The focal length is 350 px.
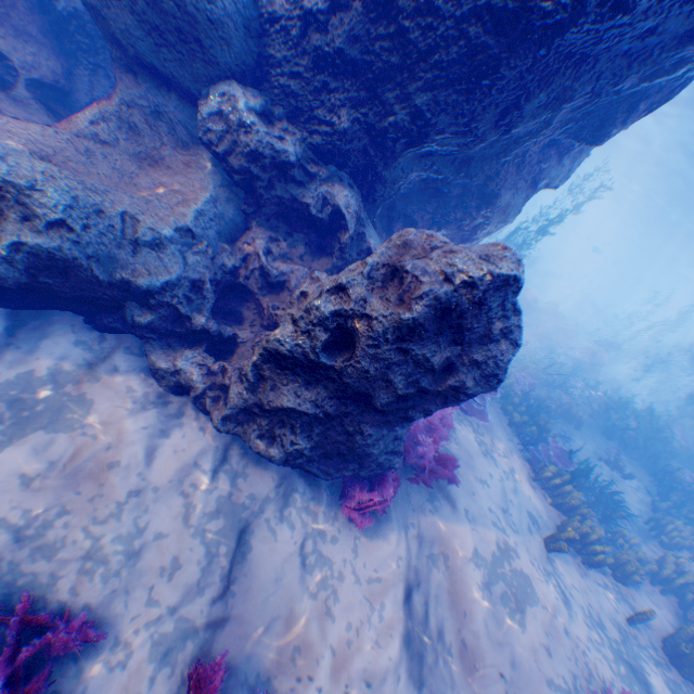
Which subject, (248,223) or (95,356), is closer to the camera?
(95,356)

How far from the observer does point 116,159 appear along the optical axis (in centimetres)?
500

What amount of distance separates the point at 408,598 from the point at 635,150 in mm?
34674

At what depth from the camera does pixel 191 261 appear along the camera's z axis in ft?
15.4

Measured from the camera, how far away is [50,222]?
12.4ft

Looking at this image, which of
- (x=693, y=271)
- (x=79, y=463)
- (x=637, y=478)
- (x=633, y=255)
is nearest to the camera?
(x=79, y=463)

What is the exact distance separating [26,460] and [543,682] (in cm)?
750

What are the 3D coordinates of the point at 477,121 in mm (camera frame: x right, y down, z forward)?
(1696, -2921, 4504)

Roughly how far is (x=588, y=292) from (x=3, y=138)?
7437 centimetres

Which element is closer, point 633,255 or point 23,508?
point 23,508

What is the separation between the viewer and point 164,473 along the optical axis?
4223mm

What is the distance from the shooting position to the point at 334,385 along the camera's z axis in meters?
3.94

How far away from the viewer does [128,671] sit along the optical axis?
3.16 metres

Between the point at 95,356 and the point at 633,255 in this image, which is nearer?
the point at 95,356

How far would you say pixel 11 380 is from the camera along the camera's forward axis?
14.0 ft

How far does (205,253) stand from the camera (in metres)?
4.79

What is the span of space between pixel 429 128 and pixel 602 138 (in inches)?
123

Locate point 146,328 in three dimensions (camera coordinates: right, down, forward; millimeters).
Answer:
(-2689, -255, 4664)

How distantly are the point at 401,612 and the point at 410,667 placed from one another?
56 cm

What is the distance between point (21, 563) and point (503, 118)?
7269 millimetres

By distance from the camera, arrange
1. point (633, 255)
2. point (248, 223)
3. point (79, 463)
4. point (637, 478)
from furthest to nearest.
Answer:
point (633, 255)
point (637, 478)
point (248, 223)
point (79, 463)

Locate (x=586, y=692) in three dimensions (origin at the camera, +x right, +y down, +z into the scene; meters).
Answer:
(3.53, 5.10, 5.12)

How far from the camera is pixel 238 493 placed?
452 cm
